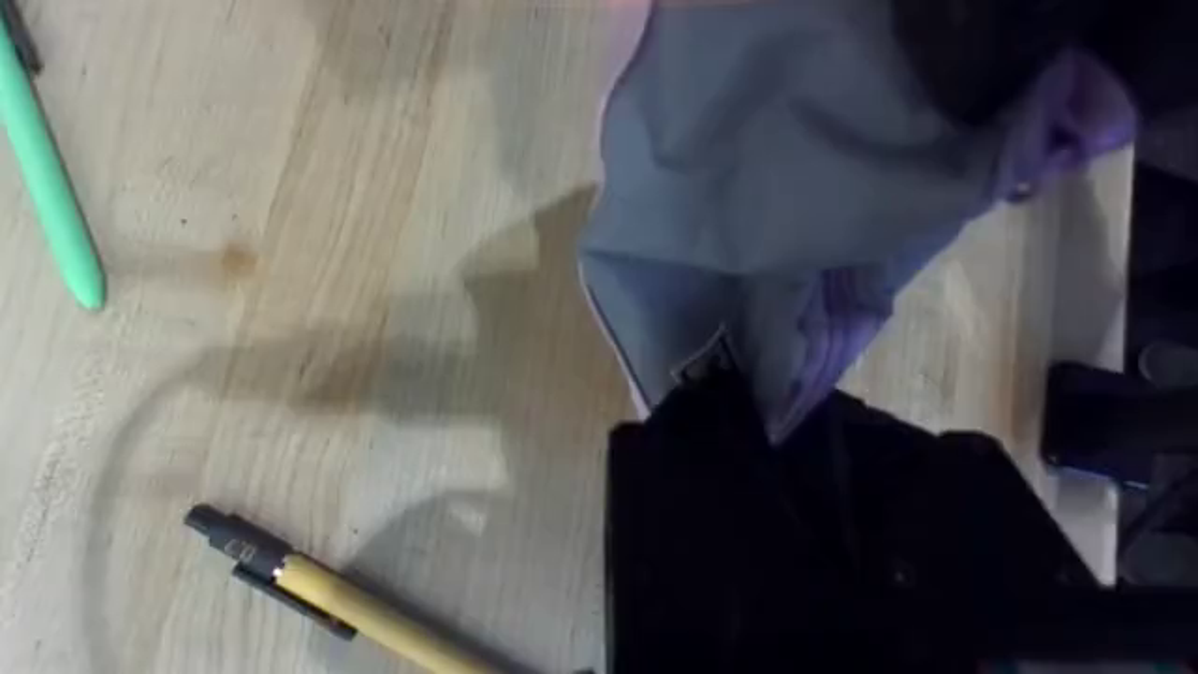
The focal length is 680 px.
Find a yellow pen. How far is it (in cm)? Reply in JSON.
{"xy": [356, 609], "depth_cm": 21.8}
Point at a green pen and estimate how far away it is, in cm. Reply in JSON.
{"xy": [45, 160], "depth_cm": 21.8}
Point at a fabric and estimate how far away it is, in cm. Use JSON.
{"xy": [805, 206], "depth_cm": 14.2}
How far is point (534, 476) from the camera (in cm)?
24.3
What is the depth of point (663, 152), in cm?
16.3
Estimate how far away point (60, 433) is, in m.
0.21
